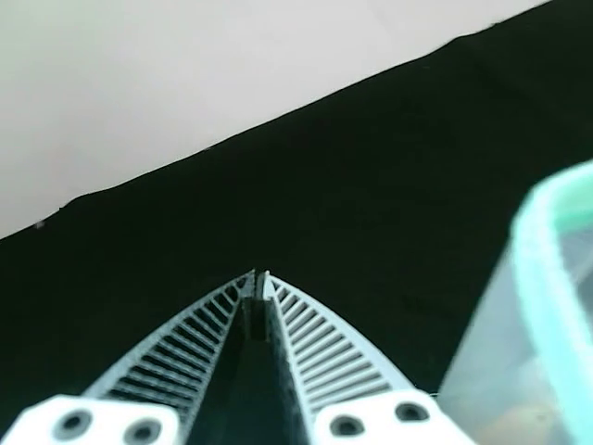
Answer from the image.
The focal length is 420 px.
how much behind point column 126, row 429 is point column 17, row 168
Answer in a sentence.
Depth difference is 31.9 centimeters.
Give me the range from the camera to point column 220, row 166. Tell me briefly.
Maybe 35.2 centimeters.
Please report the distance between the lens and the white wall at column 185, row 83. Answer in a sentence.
I'd say 39.3 centimeters.
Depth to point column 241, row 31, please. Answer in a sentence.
Point column 241, row 31 sits about 39.7 centimeters away.
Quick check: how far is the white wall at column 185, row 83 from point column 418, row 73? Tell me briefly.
Roughly 21.2 centimeters in a straight line.
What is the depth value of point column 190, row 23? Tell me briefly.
About 38.9 centimeters.
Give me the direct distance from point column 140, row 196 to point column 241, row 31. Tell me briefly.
Estimated: 18.1 centimeters.
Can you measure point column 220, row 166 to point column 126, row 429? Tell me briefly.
Roughly 29.6 centimeters.
